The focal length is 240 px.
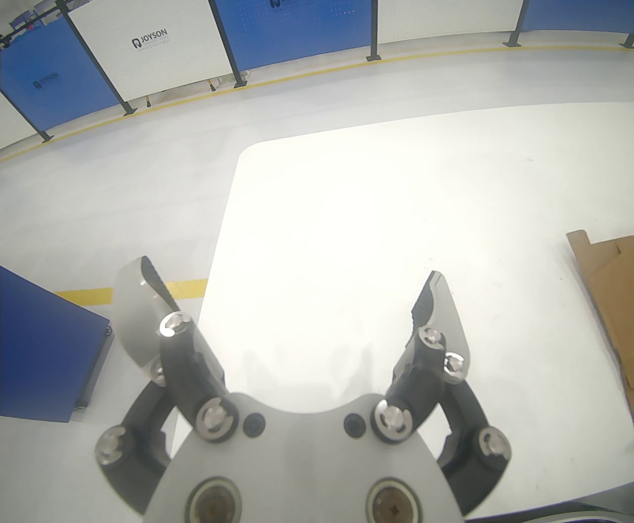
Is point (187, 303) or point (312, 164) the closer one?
point (312, 164)

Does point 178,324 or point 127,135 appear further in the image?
point 127,135

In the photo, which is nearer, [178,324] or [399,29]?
[178,324]

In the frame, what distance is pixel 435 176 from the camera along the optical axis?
38.3cm

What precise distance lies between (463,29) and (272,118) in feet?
7.15

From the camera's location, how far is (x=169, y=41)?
2.20 meters

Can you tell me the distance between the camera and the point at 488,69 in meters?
2.01

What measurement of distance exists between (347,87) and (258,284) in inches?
99.87

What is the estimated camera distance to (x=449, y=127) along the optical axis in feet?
1.49

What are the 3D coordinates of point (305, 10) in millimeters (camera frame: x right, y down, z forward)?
(-21, -2348, 2071)

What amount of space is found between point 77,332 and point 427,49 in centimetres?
367.7

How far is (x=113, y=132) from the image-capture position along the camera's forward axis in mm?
2550

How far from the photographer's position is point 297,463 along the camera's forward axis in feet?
0.18

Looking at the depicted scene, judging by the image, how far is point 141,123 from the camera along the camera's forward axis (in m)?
2.55

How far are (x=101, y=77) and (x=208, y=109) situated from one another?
139.4cm

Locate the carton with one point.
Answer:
[606, 278]

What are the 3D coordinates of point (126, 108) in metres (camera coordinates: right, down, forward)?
(-2.234, -1.883, 2.753)

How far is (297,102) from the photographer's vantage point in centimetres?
215.8
